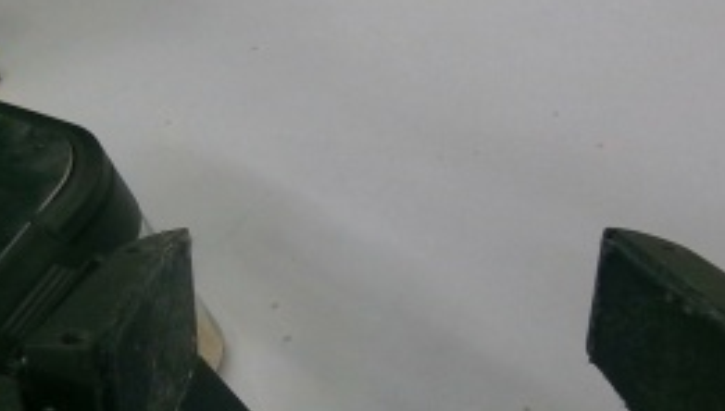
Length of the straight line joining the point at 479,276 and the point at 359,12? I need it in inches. 6.2 inches
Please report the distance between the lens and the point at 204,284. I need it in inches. 8.0 inches
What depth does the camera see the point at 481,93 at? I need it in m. 0.241 metres
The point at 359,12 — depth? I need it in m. 0.290 metres
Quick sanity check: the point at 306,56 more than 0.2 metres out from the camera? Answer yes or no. yes
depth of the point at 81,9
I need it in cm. 33.2 centimetres
